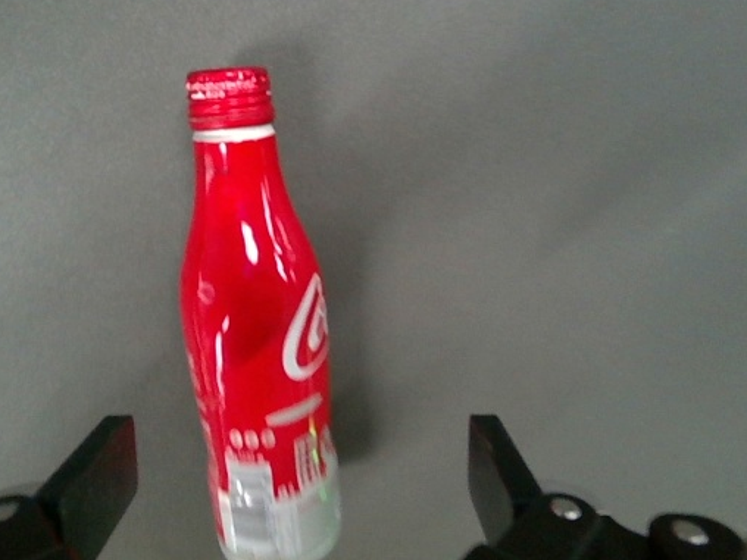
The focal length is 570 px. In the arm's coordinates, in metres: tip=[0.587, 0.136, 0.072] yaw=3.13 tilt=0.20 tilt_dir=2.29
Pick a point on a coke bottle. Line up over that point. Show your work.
Coke bottle: pixel (255, 322)
Going straight down, the gripper lands at: (290, 376)
Error right in the picture ≈ -0.010 m
Error up in the picture ≈ 0.019 m
Picture right, in the arm's axes = (cos(yaw), sin(yaw)) = (cos(3.13), sin(3.13)) = (-1.000, 0.012)
Picture up, in the arm's axes = (-sin(yaw), cos(yaw)) = (-0.012, -1.000)
Move = error right × picture right + error up × picture up = -0.010 × (-1.000, 0.012) + 0.019 × (-0.012, -1.000) = (0.010, -0.019) m
Goal = tip + move = (0.587, 0.136) + (0.010, -0.019) = (0.597, 0.117) m
Length of the move = √(0.010² + (-0.019)²) = 0.021 m
Already lined up (within 0.02 m)? 0.021 ≥ 0.02, so no
